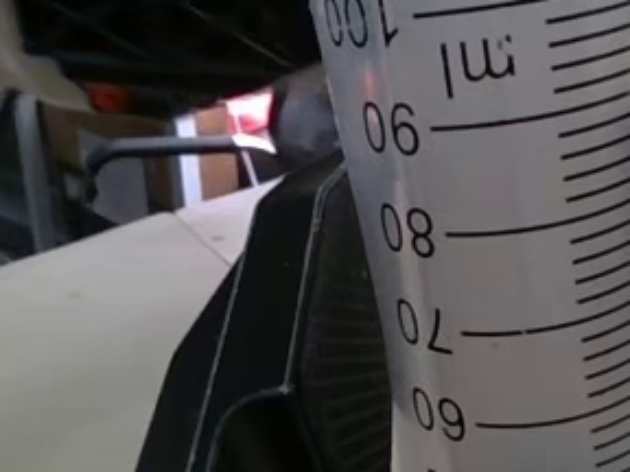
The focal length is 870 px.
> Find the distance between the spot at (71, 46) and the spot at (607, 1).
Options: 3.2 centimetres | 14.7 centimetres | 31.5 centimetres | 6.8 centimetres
14.7 centimetres
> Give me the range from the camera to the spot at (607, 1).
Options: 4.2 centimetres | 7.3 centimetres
7.3 centimetres
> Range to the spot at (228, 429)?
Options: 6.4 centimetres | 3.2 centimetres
6.4 centimetres
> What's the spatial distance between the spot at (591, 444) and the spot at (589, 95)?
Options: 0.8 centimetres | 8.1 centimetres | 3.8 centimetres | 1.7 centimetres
3.8 centimetres
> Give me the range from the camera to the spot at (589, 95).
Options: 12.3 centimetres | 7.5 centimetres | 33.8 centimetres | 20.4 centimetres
7.5 centimetres
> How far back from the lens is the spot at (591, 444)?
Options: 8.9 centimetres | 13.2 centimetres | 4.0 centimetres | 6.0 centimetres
8.9 centimetres
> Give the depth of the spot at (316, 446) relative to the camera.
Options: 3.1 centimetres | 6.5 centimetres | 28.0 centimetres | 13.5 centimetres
6.5 centimetres
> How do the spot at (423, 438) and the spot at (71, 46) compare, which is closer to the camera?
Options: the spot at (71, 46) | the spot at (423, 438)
the spot at (423, 438)
